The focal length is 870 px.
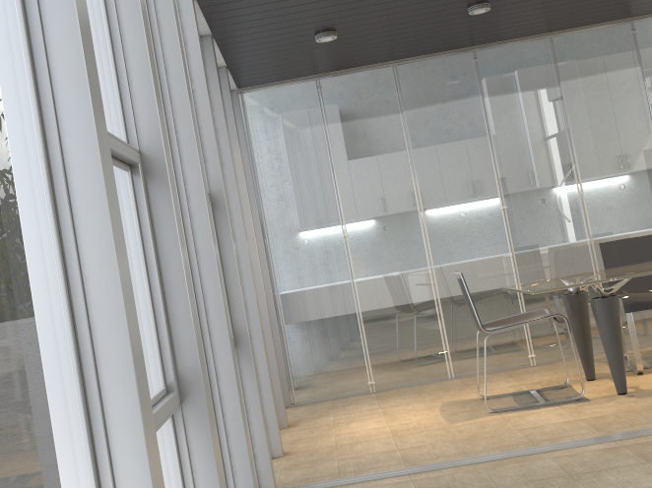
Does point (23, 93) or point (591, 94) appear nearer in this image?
point (23, 93)

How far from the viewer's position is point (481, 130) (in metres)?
7.34

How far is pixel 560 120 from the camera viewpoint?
740 cm

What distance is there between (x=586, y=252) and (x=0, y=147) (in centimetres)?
645

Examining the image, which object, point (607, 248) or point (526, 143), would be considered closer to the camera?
point (607, 248)

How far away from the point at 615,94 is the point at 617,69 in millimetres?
215

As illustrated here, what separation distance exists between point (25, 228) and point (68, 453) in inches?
17.2

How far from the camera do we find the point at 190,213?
3660 millimetres

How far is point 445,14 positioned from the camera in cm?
608

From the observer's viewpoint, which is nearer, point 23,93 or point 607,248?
point 23,93

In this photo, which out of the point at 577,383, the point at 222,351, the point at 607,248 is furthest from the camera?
the point at 607,248

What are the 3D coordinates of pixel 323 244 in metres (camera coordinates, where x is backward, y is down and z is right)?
(-7.32, 0.00, -0.02)

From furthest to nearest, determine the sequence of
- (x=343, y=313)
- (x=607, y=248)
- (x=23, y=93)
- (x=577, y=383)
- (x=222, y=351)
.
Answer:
(x=343, y=313), (x=607, y=248), (x=577, y=383), (x=222, y=351), (x=23, y=93)

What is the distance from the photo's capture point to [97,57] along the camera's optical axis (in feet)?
8.23

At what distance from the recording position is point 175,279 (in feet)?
9.00

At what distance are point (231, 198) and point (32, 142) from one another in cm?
374

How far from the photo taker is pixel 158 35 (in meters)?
3.66

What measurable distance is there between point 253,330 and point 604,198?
11.4ft

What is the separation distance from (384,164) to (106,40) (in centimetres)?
481

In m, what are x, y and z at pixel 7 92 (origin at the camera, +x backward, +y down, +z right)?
(-1.64, -0.29, -0.61)

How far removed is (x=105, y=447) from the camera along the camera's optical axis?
1.82 m

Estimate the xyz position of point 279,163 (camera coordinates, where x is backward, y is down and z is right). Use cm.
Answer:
(-735, -68, -40)

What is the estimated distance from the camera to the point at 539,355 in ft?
24.0
